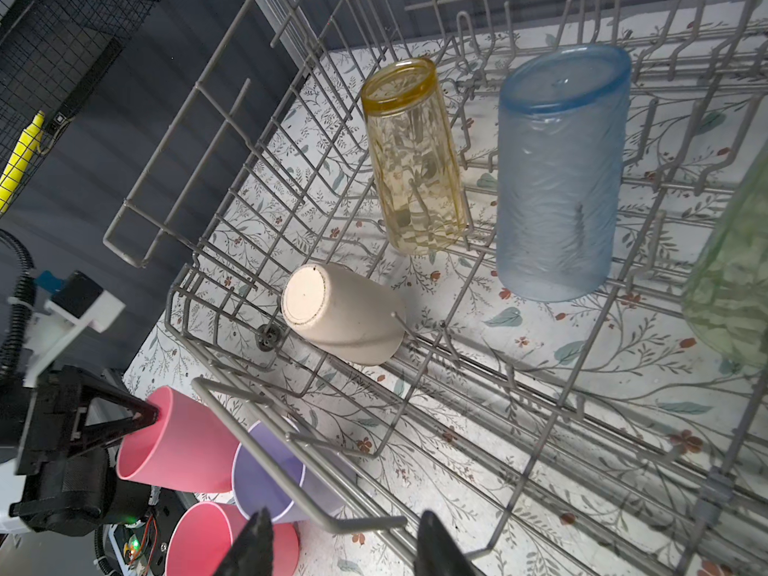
Does the lilac cup seen at (x=255, y=488) need to be pushed right or left to be horizontally centred in the photo?
a. left
b. right
b
To close up the space between the gripper and the pink cup seen at (x=178, y=454), which way should the gripper move sideways?
a. right
b. left
b
If the robot picked up the beige cup seen at (x=338, y=308), which horizontal direction would it need to carry it to reach the pink cup seen at (x=178, y=454)?
a. left
b. right
a
Would the fingertips end up short of the pink cup seen at (x=178, y=454) if the gripper moved forward exactly 40 centimeters?
a. Yes
b. No
b
Suppose the gripper extends 8 centimeters forward. Do the fingertips end up beyond the point level with the lilac cup seen at (x=255, y=488)?
a. No
b. Yes
a
Picture-wise, does getting the beige cup seen at (x=338, y=308) to the lilac cup seen at (x=255, y=488) require moving it down or up?
a. up
b. down
b
